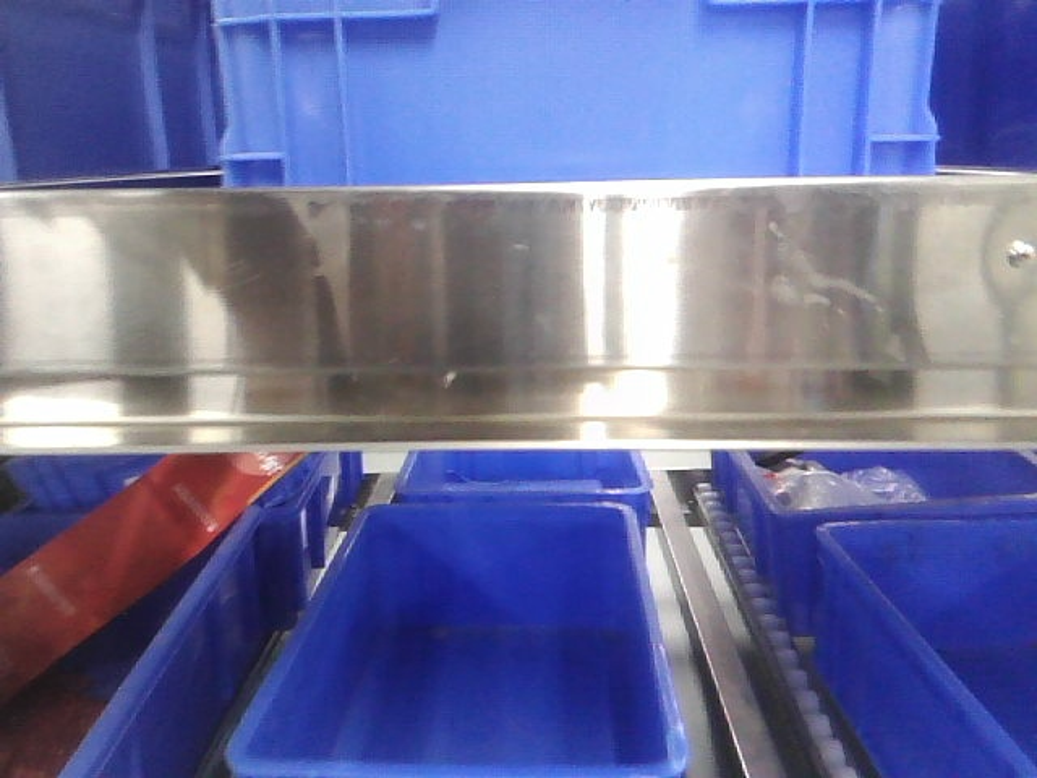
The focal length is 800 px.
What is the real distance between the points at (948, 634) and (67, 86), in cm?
99.7
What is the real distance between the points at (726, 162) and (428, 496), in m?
0.704
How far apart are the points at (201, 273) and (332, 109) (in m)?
0.098
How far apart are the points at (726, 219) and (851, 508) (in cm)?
72.2
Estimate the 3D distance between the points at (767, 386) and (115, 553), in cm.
75.6
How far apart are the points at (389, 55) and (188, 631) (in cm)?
55.5
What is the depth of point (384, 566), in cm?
95.2
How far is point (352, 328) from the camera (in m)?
0.300
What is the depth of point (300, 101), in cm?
34.4
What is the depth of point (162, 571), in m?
0.853
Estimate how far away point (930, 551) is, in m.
0.880
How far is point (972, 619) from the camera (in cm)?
90.4
